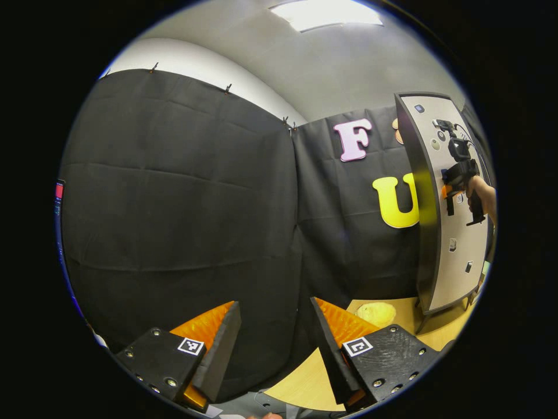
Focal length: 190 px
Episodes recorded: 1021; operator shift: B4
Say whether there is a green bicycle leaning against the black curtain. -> No, there is no bicycle in view.
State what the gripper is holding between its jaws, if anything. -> Nothing; the jaws are empty.
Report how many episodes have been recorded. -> 1021 episodes
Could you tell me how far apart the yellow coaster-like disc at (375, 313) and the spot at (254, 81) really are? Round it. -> 308 centimeters.
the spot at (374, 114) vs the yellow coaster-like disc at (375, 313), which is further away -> The spot at (374, 114).
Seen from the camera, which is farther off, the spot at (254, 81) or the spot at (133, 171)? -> The spot at (254, 81).
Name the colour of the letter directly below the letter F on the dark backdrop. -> Yellow
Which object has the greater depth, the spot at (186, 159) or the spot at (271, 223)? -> The spot at (271, 223).
